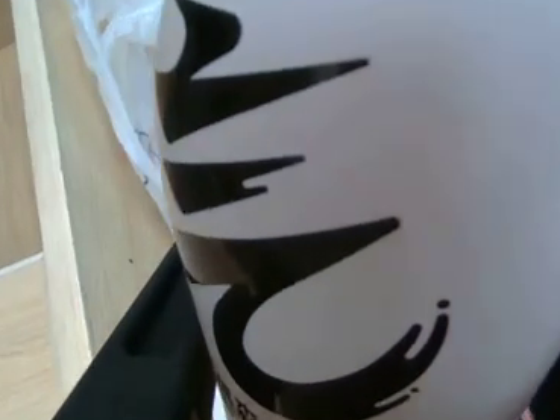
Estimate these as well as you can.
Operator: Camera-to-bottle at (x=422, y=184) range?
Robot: 5.7 cm
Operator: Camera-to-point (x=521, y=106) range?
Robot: 5.3 cm
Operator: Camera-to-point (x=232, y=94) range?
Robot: 6.0 cm
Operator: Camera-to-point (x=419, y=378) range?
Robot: 6.8 cm
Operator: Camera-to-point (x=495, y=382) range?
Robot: 6.9 cm
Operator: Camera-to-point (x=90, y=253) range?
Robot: 32.0 cm
